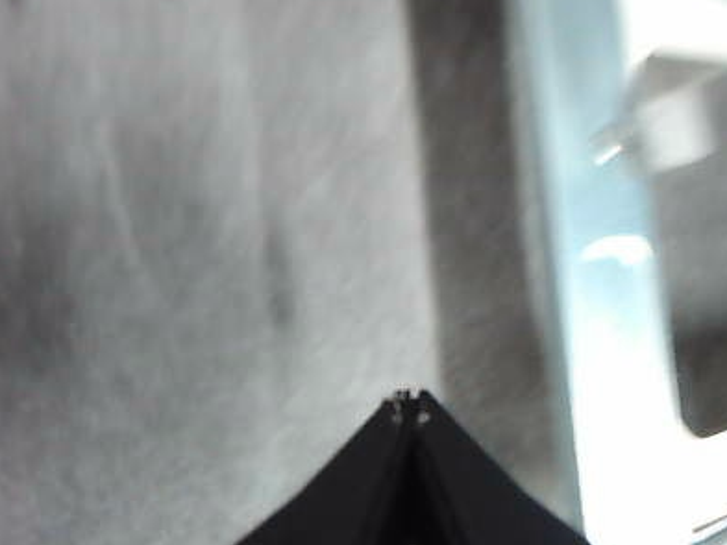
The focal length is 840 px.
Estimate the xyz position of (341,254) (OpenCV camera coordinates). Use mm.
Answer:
(-5, -4, 185)

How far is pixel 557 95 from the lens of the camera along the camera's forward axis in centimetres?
16.4

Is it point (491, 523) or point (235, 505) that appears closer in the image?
point (491, 523)

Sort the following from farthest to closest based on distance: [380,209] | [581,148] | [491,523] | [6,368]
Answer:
[380,209]
[581,148]
[6,368]
[491,523]

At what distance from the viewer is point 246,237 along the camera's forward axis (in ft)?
0.57

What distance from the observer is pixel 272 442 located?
173 mm

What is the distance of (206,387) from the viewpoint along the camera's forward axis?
6.53 inches

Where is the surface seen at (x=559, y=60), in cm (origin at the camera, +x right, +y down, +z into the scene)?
(3.9, -4.3, 16.5)

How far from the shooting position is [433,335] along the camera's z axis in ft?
0.65

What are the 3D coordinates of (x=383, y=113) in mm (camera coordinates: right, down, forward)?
(5, -37, 194)

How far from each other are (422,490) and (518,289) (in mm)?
116

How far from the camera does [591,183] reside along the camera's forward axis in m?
0.17

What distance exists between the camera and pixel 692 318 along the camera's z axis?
25.7cm

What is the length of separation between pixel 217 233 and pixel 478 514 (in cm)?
9.5

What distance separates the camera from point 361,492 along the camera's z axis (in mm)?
97

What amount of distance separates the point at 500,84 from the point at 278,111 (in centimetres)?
6.7

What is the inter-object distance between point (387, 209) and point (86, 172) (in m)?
0.07

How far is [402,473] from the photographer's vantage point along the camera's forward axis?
10.6cm

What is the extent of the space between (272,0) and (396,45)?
33 mm

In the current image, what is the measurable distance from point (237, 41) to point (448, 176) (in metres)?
0.06

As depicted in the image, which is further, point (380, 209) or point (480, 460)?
point (380, 209)

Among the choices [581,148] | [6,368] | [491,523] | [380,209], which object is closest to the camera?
[491,523]

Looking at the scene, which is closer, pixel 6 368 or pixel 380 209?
pixel 6 368
